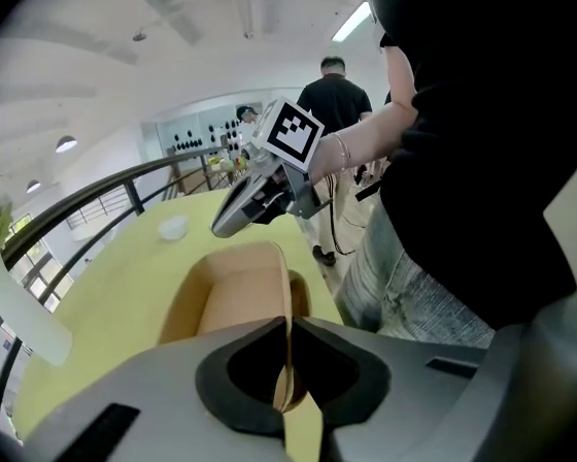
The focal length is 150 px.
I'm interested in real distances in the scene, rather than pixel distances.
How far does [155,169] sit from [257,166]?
1328 mm

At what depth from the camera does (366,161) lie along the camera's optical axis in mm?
224

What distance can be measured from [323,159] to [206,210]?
533 millimetres

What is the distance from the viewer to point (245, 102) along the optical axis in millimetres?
3787

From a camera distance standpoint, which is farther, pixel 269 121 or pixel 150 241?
pixel 150 241

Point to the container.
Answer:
[230, 297]

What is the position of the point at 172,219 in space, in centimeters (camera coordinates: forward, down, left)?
(43.6, -4.3, 37.5)

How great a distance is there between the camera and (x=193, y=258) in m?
0.337

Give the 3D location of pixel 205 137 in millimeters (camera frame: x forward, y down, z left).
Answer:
(4484, -3182, 2773)

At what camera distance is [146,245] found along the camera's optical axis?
0.394m

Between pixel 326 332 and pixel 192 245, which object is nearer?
pixel 326 332

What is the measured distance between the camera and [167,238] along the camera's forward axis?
1.291 feet

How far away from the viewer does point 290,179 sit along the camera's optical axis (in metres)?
0.178

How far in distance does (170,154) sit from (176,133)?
2.427 ft

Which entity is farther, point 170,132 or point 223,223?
point 170,132

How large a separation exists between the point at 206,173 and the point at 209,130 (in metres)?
3.847

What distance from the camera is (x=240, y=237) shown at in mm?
401

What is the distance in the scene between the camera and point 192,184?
3.276 metres
